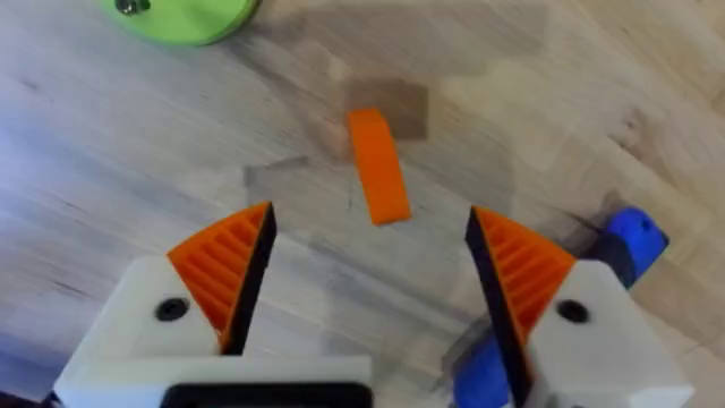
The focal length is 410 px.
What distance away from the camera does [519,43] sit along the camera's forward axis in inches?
10.33

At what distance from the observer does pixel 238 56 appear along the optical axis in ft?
0.80

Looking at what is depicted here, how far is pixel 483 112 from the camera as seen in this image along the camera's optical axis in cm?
27.7

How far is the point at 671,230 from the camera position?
1.102 feet

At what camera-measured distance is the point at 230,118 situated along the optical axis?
0.26 metres

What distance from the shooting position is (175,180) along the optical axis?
0.880ft

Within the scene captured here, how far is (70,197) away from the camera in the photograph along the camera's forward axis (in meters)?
0.26

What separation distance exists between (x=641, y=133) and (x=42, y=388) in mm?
489

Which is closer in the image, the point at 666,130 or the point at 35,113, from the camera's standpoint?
the point at 35,113

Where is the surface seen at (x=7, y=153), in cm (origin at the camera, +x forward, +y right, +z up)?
(24.9, -21.7, 2.7)

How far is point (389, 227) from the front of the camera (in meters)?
0.30

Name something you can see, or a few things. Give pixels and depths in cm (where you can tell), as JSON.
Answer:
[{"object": "green disc", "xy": [181, 14]}, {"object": "screwdriver", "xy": [629, 237], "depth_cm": 29.6}]

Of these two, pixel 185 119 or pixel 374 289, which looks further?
pixel 374 289

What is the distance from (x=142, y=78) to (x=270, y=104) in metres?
0.07

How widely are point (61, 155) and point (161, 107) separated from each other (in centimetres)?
6.9

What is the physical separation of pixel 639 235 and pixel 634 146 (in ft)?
0.21

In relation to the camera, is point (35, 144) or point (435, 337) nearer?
point (35, 144)

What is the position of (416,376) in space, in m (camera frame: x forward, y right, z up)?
(0.366, 0.043, -0.158)
